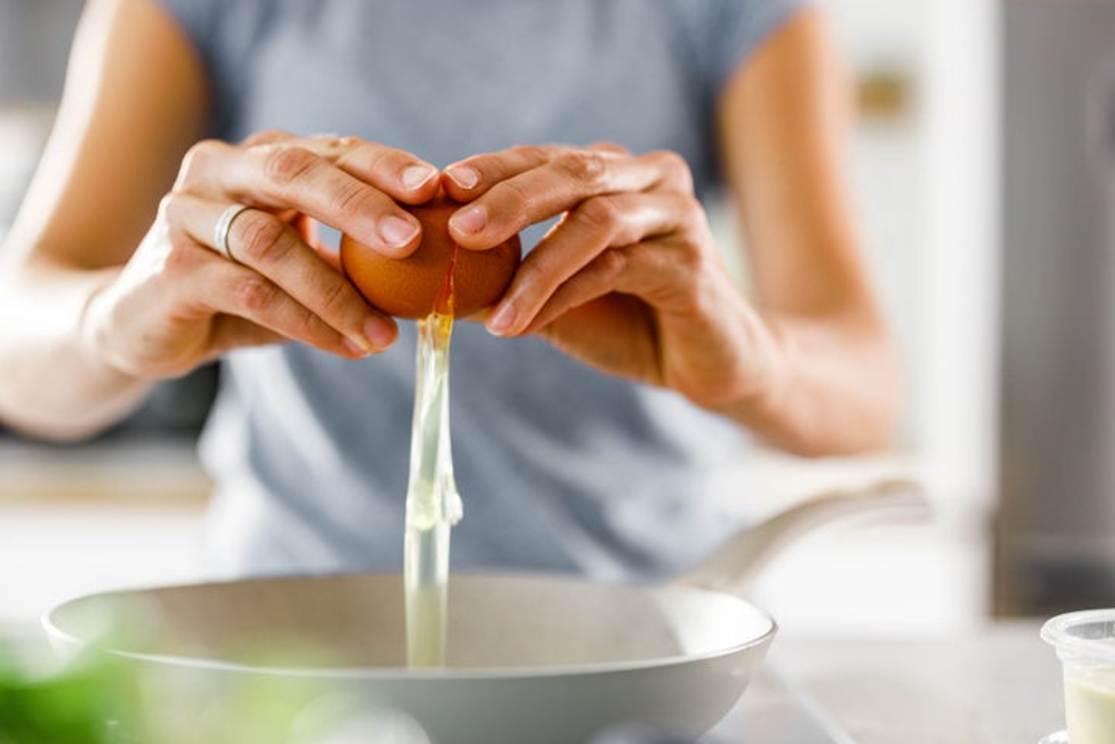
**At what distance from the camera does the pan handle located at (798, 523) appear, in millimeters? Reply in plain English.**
The pan handle located at (798, 523) appears at a camera distance of 818 millimeters.

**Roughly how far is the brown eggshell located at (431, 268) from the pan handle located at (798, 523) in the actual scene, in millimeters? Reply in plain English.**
The distance of the brown eggshell located at (431, 268) from the pan handle located at (798, 523) is about 186 millimeters.

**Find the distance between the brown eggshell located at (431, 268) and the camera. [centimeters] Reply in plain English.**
The brown eggshell located at (431, 268) sits 71.8 centimeters from the camera.

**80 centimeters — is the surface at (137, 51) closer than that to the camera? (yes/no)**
no

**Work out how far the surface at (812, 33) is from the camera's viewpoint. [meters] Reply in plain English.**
From where the picture was taken, the surface at (812, 33) is about 1.048 meters away.

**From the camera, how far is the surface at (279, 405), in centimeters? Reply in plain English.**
The depth of the surface at (279, 405) is 104.9 centimeters.

